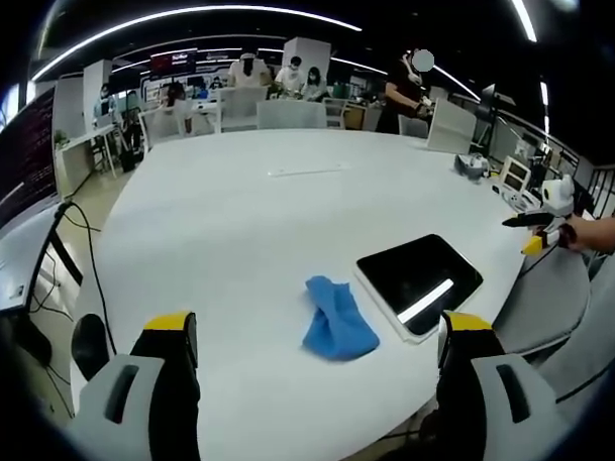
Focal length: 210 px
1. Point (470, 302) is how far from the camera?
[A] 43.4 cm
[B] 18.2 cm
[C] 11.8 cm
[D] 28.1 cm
[D] 28.1 cm
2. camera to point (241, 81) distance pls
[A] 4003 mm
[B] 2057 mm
[B] 2057 mm
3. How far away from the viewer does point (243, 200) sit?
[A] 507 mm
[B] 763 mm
[A] 507 mm
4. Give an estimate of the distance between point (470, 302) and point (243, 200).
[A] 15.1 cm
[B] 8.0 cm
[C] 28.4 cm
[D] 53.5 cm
[D] 53.5 cm
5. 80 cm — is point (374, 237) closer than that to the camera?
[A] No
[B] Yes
[B] Yes
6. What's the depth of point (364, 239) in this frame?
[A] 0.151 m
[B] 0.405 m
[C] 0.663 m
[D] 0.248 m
[B] 0.405 m
